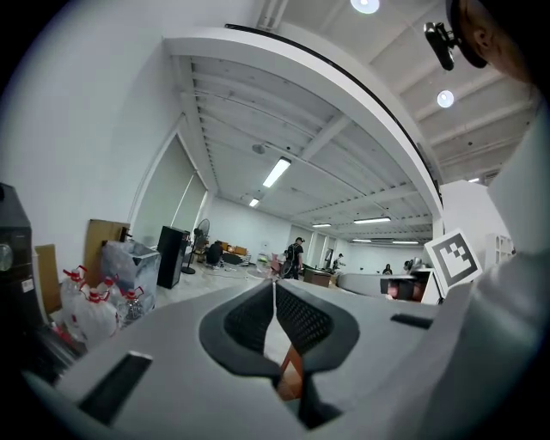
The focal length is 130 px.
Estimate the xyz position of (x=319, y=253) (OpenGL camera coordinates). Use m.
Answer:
(2.102, -1.750, -5.725)

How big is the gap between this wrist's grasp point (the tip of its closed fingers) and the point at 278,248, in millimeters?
5822

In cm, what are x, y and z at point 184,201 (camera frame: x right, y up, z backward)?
(-237.2, 36.8, -305.6)

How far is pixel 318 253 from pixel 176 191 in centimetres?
579.4

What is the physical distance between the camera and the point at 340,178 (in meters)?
2.504

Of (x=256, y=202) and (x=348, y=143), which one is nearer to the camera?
(x=348, y=143)

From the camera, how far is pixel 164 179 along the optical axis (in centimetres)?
188.2

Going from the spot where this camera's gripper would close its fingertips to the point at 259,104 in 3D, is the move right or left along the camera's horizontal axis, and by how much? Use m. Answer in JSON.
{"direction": "left", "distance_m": 0.199}

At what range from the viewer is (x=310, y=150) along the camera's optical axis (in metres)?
1.784

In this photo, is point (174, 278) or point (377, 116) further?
point (174, 278)

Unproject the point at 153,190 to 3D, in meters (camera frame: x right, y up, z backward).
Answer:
(-1.963, 0.409, -1.658)

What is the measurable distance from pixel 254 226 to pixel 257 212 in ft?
2.027

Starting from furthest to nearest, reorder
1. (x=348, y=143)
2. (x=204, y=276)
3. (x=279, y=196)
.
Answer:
(x=279, y=196)
(x=204, y=276)
(x=348, y=143)

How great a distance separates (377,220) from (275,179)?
3054mm

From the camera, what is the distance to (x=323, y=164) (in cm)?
227.5

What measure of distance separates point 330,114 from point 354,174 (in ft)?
4.584

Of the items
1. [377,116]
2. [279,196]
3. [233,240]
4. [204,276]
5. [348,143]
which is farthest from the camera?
[233,240]

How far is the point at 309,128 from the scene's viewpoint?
5.203 ft

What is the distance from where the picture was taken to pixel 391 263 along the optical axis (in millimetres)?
4415

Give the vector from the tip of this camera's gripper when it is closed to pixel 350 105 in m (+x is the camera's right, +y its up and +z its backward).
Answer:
(0.708, 1.089, -0.789)

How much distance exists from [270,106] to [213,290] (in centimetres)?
336.8

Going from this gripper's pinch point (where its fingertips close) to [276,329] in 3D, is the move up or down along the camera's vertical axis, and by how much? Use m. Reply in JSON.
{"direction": "down", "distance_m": 1.694}

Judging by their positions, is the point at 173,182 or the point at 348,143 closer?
the point at 348,143

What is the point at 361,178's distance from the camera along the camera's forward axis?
2286 mm

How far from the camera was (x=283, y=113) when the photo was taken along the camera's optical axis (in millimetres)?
1451

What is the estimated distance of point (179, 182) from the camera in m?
2.473

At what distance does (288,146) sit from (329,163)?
81.8 centimetres
